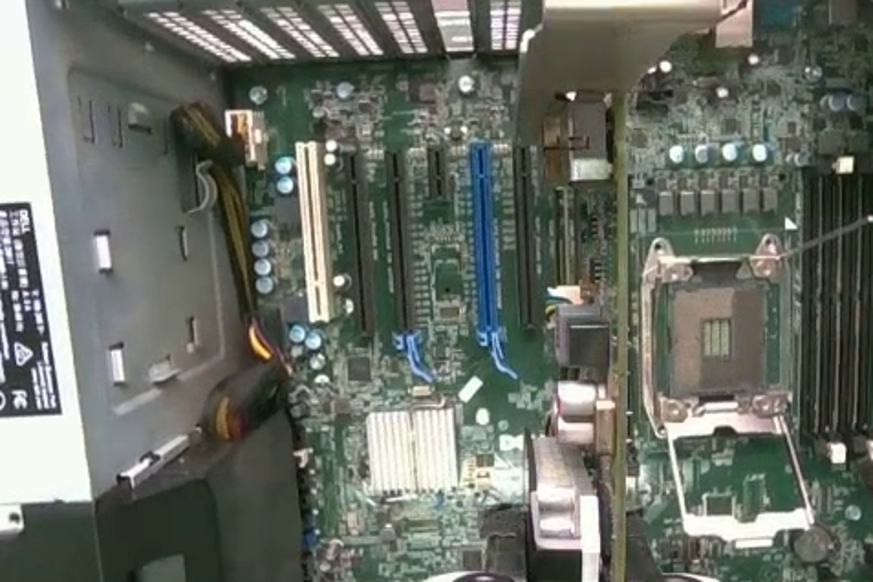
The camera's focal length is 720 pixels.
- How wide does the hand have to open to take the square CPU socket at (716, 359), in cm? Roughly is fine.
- I'd put it at 5 centimeters.
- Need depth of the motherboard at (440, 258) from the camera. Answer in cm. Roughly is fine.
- The camera is 36 centimeters from the motherboard at (440, 258).
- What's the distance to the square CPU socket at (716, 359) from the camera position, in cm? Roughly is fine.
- Maybe 37 centimeters.
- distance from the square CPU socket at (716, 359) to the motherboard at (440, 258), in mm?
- Somewhere around 150 millimeters.
